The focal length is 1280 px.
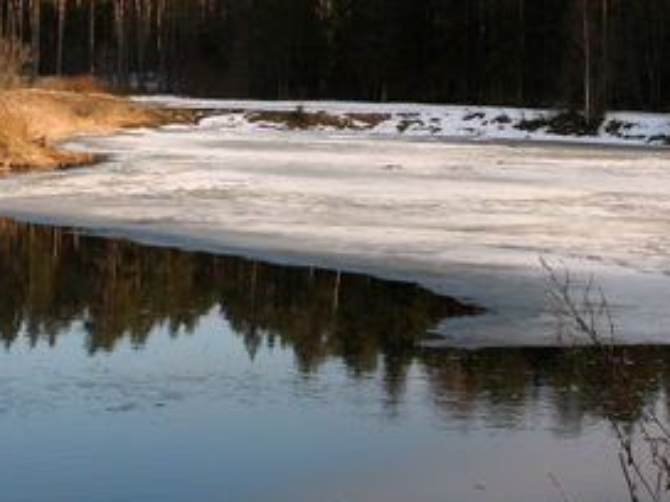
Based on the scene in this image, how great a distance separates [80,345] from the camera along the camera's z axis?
11.6 metres

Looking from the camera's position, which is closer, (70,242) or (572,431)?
(572,431)

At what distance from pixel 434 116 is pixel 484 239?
133 ft

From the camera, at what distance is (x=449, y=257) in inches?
651

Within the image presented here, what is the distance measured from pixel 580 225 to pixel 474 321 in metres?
7.39

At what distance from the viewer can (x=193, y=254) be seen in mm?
17224

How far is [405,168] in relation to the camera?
105ft

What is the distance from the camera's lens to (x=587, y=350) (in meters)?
11.4

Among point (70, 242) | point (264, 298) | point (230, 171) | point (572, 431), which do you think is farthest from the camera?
point (230, 171)

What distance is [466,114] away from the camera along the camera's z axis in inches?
2293

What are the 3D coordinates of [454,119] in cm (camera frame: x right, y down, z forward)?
(535, -592, 5719)

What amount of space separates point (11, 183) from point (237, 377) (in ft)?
60.9

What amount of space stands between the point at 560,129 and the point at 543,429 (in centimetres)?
4471

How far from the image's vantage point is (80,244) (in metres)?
18.2

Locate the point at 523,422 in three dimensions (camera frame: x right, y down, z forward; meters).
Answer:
(1.31, 1.18, 9.00)

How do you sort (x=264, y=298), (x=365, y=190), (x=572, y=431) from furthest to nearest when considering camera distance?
(x=365, y=190)
(x=264, y=298)
(x=572, y=431)

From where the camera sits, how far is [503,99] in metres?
69.0

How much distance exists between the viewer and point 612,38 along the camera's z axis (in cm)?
5781

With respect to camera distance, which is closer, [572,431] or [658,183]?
[572,431]

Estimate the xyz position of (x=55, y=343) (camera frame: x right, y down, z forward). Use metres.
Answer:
(-2.55, 0.84, 11.68)

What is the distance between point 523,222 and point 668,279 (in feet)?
18.6

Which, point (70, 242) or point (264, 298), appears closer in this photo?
point (264, 298)

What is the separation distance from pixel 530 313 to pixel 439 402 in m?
3.60
